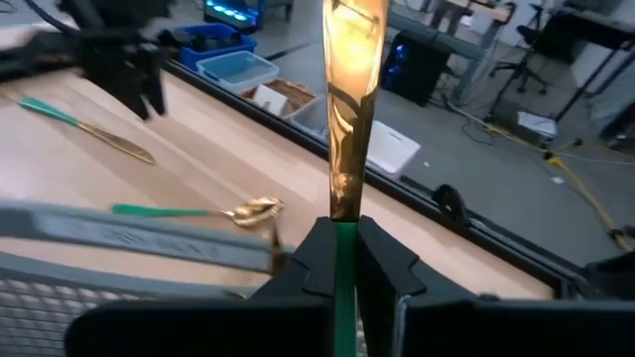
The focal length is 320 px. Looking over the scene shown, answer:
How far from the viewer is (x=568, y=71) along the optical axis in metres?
3.370

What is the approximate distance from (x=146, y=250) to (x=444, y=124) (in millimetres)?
2890

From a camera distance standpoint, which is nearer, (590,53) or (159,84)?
(159,84)

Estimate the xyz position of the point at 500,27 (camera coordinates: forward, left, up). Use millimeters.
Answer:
(2753, -1586, 1287)

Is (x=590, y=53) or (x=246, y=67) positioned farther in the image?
(x=590, y=53)

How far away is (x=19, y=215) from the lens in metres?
0.137

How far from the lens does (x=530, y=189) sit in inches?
89.09

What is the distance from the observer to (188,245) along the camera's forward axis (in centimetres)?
14.8

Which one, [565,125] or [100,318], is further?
[565,125]

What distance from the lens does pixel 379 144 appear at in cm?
172.6

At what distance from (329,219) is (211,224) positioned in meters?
0.333

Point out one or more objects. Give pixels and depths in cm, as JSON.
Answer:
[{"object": "knife", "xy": [346, 109], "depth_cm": 8.5}]

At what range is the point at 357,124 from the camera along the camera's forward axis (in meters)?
0.086

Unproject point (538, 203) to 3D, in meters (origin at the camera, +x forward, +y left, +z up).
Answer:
(2.159, -1.496, -0.178)

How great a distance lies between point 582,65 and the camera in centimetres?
325.6

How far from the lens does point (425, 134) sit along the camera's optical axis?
2531 millimetres

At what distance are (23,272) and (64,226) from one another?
4.8cm

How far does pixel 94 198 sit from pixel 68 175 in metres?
0.055
